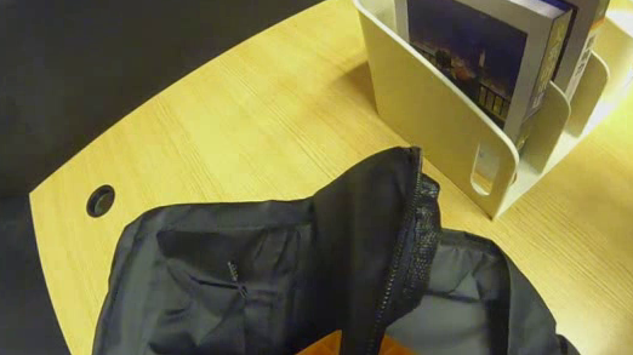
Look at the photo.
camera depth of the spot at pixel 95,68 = 50.5 cm
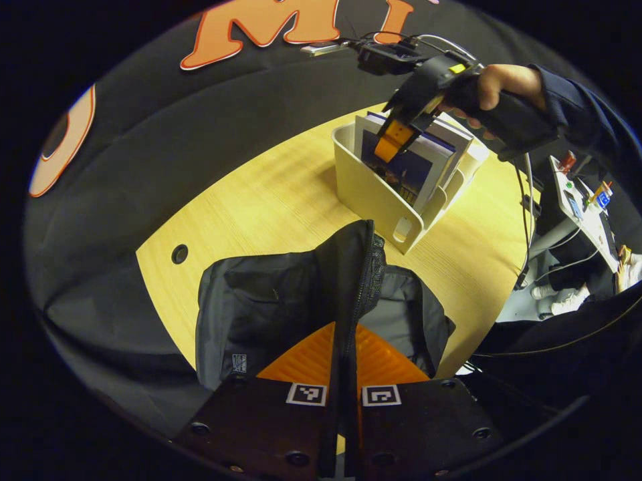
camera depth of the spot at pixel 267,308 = 32.8 cm
